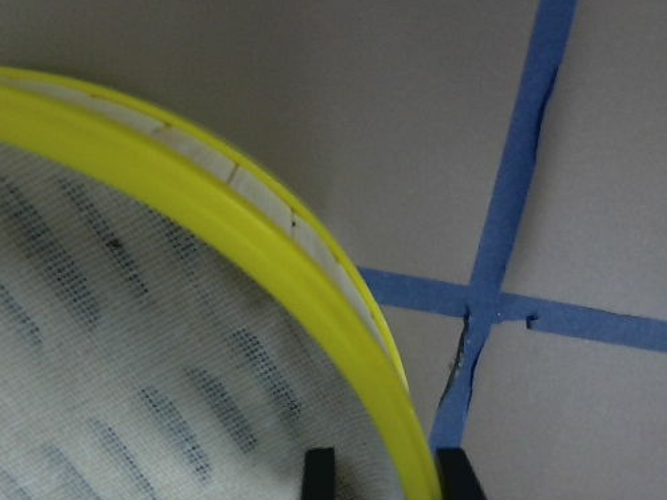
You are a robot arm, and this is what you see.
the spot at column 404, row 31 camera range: 16cm.
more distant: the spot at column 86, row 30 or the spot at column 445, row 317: The spot at column 445, row 317.
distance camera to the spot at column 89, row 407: 16cm.
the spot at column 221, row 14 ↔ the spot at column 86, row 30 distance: 3cm.
